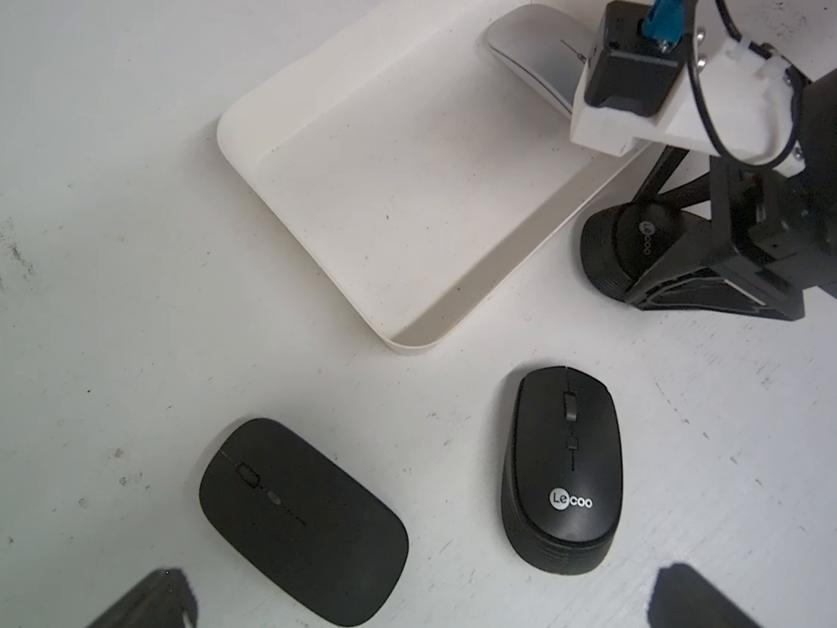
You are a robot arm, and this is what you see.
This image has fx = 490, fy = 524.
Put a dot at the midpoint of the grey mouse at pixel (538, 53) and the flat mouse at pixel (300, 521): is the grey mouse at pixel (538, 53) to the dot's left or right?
right
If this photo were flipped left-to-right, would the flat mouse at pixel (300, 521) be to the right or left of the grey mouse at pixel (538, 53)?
right
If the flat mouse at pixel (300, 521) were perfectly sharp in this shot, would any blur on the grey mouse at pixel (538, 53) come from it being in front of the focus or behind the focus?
behind the focus
